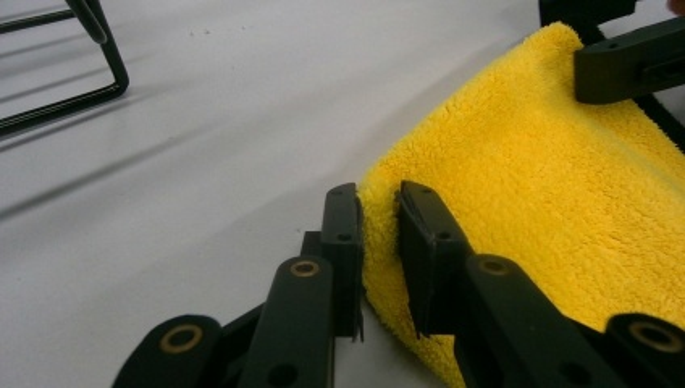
From the look of it, the point at (327, 269) is 7 centimetres from the camera.
From the viewpoint, the point at (635, 283) is farther than the point at (451, 328) by approximately 2 centimetres.
Measured from the camera, the point at (658, 231) is 10 centimetres away.
Comparing the point at (572, 143) and the cloth seen at (558, 210), the more distant object is the point at (572, 143).
The point at (561, 353) lies at roughly 5 centimetres from the camera.
The point at (123, 196) appears at a camera distance of 11 centimetres.
